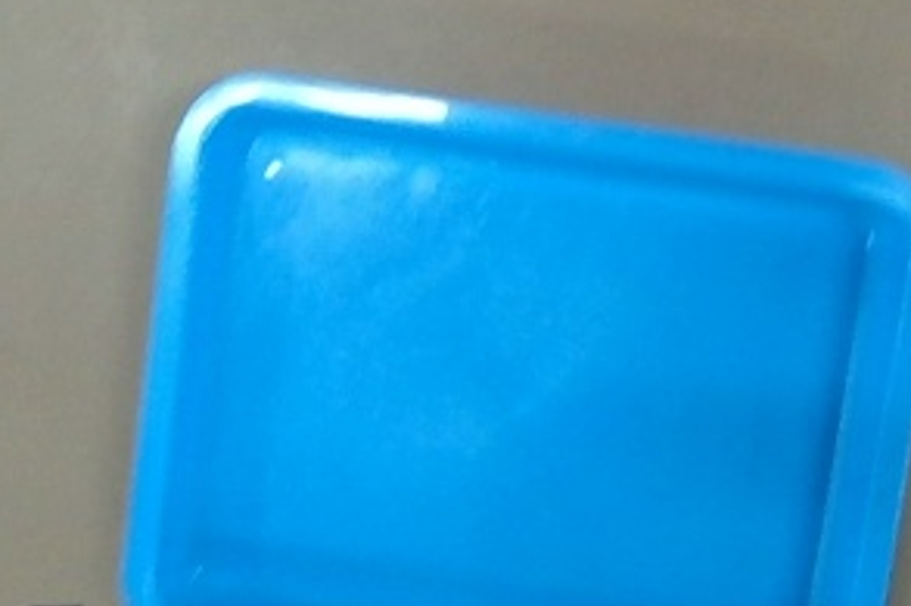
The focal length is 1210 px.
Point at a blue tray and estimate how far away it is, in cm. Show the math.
Pixel: (542, 399)
Edge pixels: (148, 356), (907, 474)
Size in the image = √((907 - 148)² + (474 - 356)²) = 768 px
Real size ≈ 33.6 cm
Distance = focal length · real size / size in the image = 1210 · 33.6 / 768 = 52.9 cm
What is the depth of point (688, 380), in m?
0.549
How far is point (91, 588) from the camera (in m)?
0.568
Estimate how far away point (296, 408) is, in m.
0.557
